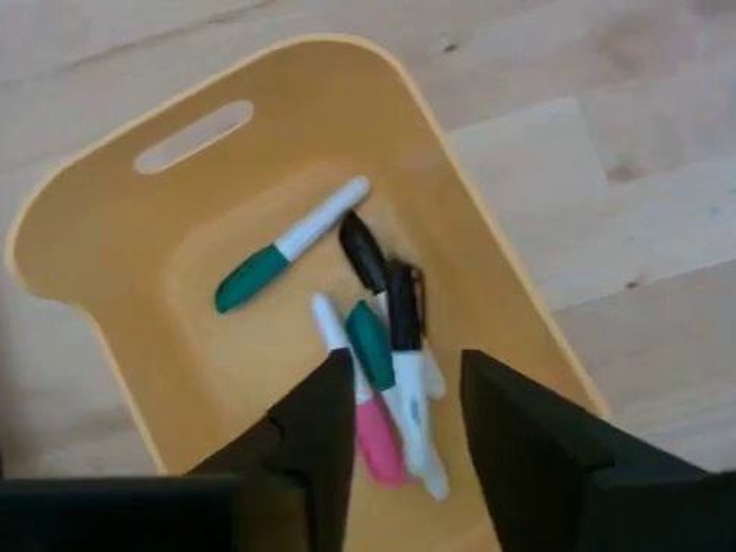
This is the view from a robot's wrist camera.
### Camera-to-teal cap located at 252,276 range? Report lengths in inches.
8.4 inches

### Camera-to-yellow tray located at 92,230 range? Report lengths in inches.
7.0 inches

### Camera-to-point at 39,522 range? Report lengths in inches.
1.4 inches

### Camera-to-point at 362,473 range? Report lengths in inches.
8.2 inches

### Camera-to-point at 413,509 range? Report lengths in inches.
8.2 inches

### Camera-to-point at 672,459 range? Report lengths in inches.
2.4 inches

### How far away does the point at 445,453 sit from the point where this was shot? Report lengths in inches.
8.3 inches

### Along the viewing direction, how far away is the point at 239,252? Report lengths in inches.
8.8 inches

